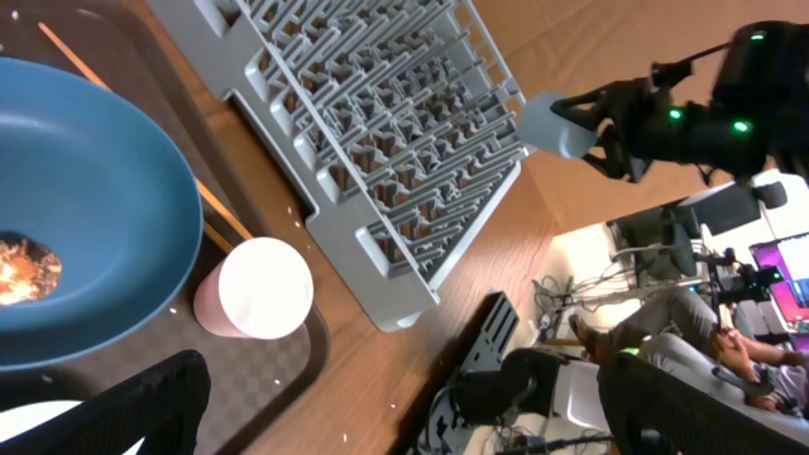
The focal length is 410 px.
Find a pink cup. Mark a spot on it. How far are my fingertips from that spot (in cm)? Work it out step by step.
Where the fingertips would meet: at (403, 373), depth ≈ 9.5 cm
Pink cup: at (257, 290), depth ≈ 30.7 cm
Ahead = object depth - fingertip depth = 30.7 - 9.5 = 21.2 cm
Right of the fingertips ≈ -11.1 cm
Down from the fingertips ≈ 1.3 cm
Distance = sqrt(ahead^2 + right^2 + down^2) = sqrt(21.2^2 + (-11.1)^2 + 1.3^2) = 24.0 cm
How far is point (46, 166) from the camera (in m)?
0.301
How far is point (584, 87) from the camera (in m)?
0.779
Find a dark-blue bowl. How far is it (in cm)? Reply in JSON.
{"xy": [99, 196], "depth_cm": 31.9}
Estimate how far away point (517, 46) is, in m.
0.809
